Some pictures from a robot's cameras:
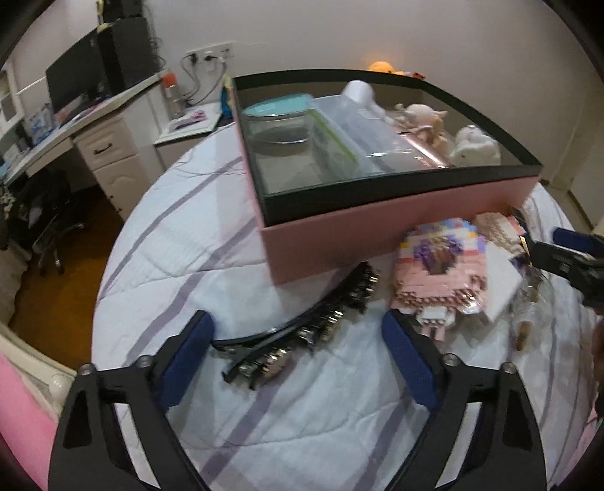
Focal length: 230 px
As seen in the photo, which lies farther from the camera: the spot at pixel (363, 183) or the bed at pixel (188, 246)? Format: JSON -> {"answer": "bed at pixel (188, 246)"}
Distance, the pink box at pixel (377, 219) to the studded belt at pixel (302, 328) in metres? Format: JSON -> {"answer_m": 0.060}
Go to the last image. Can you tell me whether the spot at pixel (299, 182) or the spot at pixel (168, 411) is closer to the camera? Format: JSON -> {"answer": "spot at pixel (168, 411)"}
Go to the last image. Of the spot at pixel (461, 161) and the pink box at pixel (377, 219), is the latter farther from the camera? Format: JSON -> {"answer": false}
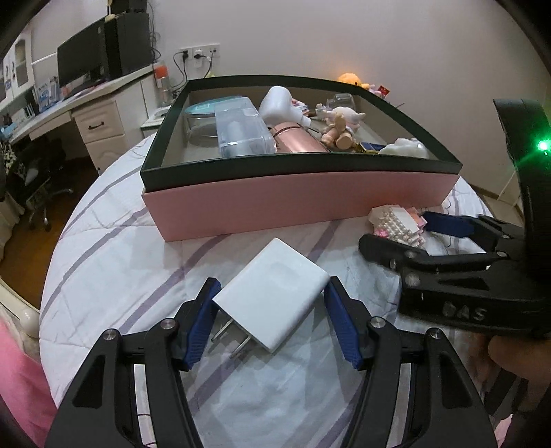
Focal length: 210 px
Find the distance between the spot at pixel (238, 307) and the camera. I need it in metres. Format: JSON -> {"answer_m": 0.093}
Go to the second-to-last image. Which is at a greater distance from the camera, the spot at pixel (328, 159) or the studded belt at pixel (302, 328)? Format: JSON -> {"answer": "spot at pixel (328, 159)"}
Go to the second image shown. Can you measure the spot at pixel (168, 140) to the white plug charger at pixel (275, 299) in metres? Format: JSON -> {"answer_m": 0.145}
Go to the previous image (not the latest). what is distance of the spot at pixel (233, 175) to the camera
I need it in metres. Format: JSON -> {"answer_m": 0.180}
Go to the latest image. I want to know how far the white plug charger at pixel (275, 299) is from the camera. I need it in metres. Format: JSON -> {"answer_m": 0.096}
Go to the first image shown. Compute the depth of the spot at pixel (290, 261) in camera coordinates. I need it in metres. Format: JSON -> {"answer_m": 0.108}
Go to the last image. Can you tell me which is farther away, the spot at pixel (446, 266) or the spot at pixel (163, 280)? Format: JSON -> {"answer": "spot at pixel (163, 280)"}
